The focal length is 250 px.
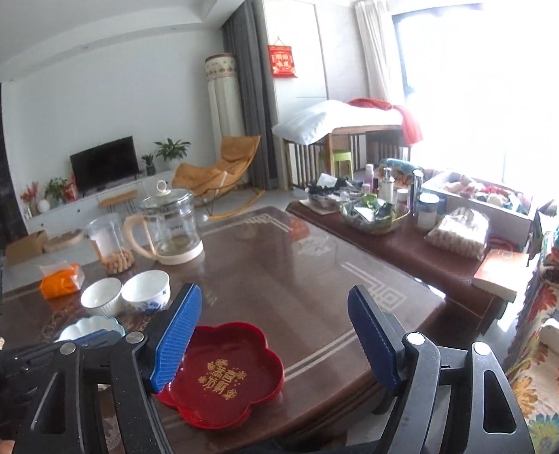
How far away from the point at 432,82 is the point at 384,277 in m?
3.082

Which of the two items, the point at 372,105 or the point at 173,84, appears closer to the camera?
the point at 372,105

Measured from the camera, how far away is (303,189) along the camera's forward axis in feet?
8.762

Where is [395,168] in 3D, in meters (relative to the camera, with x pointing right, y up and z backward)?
(0.681, 0.338, -1.319)

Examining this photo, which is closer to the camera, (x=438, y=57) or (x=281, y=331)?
(x=281, y=331)

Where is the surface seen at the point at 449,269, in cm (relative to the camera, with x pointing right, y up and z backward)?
(46.9, -12.0, -56.5)

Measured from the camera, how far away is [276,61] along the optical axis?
7.241 feet

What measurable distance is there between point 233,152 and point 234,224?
6.009 feet

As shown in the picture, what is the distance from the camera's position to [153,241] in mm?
635

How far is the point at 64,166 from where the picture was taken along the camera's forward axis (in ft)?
7.006

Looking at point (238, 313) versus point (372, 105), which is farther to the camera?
point (372, 105)

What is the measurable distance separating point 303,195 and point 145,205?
206.7cm

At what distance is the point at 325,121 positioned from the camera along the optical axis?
185.9cm

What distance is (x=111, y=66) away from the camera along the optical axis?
6.836 feet

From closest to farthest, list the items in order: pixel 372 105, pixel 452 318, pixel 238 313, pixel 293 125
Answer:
pixel 238 313 < pixel 452 318 < pixel 293 125 < pixel 372 105

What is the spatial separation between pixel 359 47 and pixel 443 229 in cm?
327.0

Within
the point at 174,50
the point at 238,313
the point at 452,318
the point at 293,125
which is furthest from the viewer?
the point at 174,50

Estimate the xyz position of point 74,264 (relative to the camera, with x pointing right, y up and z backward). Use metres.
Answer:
(-0.606, -0.115, -0.549)

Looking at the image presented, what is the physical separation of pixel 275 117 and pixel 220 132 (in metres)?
0.744

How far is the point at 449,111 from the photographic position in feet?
7.364

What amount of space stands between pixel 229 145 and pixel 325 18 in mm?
2125

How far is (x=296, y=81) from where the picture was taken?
7.997 ft

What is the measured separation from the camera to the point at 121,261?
1.991ft
